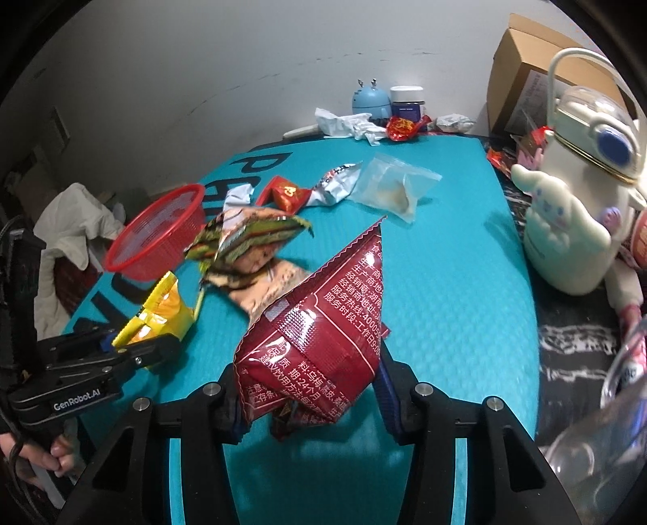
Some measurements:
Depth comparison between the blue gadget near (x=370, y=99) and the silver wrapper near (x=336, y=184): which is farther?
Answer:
the blue gadget
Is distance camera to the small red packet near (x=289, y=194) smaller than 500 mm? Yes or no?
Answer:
yes
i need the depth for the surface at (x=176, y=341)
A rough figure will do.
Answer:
163 mm
